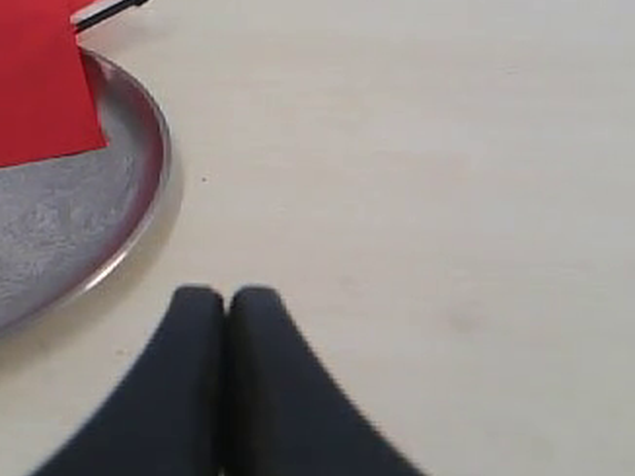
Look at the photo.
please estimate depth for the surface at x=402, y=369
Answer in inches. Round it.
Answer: About 15 in.
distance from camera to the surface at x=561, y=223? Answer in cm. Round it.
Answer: Close to 44 cm.
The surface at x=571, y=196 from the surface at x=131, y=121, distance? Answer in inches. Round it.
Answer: Looks like 8 in.
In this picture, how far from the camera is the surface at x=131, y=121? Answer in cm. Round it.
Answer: Somewhere near 47 cm.
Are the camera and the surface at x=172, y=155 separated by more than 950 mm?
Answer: no
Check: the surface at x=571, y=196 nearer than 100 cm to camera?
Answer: yes
